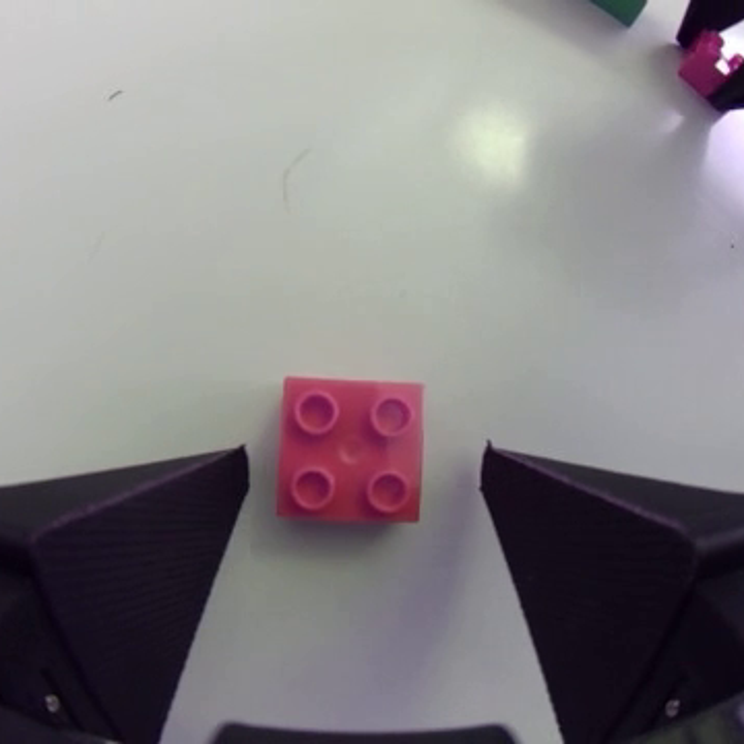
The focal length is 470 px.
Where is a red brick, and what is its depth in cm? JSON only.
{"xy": [350, 451], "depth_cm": 9.7}
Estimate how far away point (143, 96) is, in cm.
13.7
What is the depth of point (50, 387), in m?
0.116
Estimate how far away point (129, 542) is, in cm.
6.4
